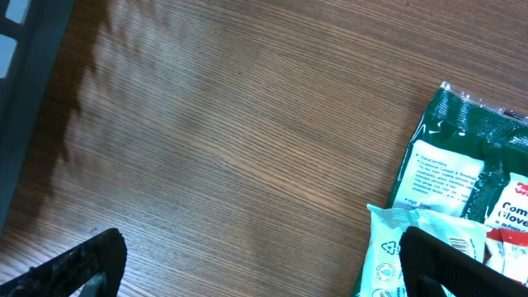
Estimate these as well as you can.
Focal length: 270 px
> Suppose you drive the end effector forward by 40 millimeters. Would you still come up short of the package at (460, 232)? Yes or no?
yes
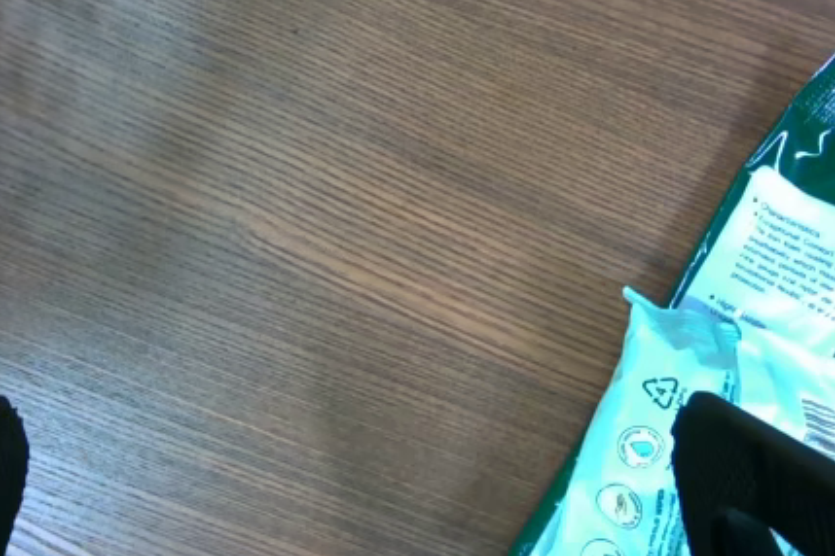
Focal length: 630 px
> Suppose you drive the end effector forward by 34 millimeters. Would you still come up short of the barcode at (826, 430)? Yes or no?
yes
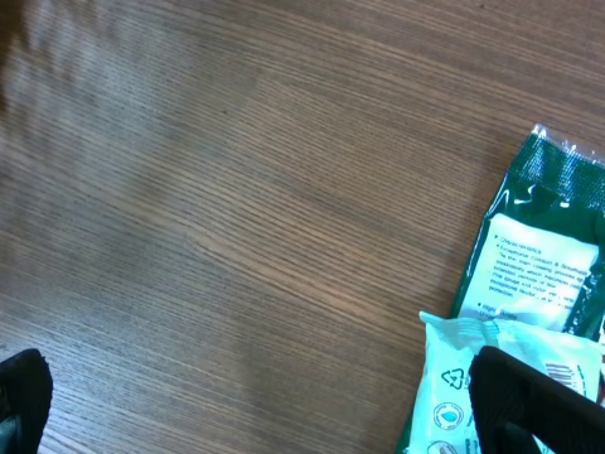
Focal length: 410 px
> Suppose you drive the end effector forward by 30 millimeters. Would you still come up short of the package at (562, 355)? Yes or no?
yes
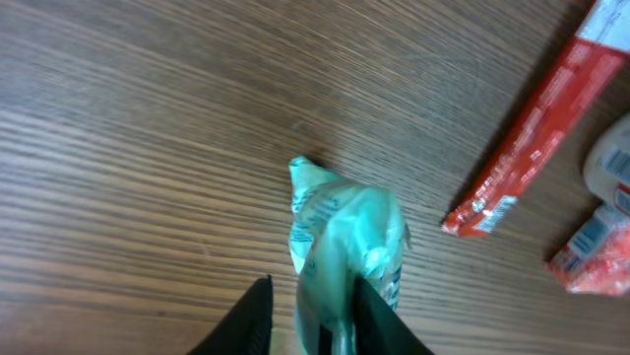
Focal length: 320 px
> Suppose you drive the end effector forward by 180 millimeters. Would you still come up short of the barcode at (493, 218)? Yes or no?
no
